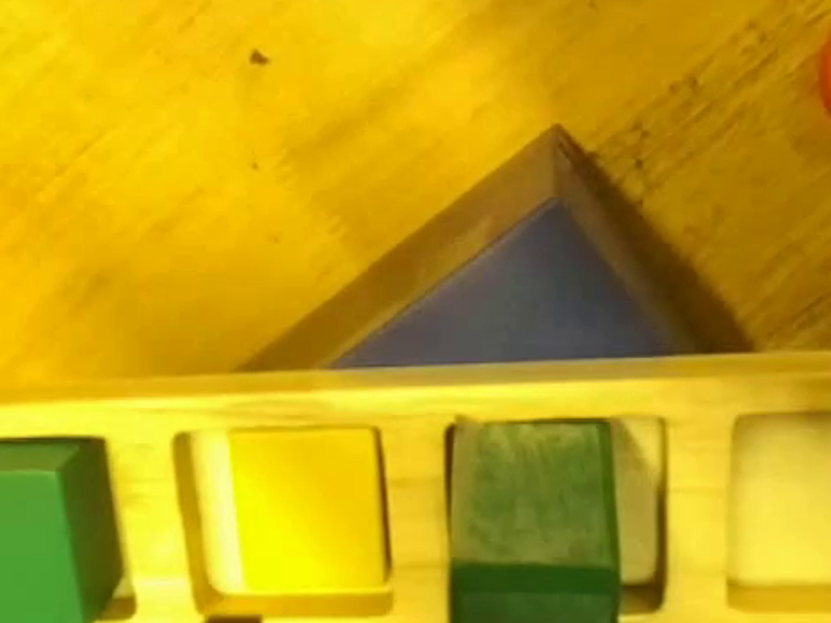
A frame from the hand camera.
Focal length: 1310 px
Excluding the object nearer the left edge of the view, which one remains, the green cube seen at column 536, row 566 or the yellow block seen at column 312, row 508?
The green cube.

With x increasing rightward in the image, would sorting the list [the green block seen at column 9, row 542, the green cube seen at column 536, row 566] by ascending x leave it unchanged?
Yes.

Is a rightward sweep from the image centre the one that risks meeting the green block seen at column 9, row 542?
No.

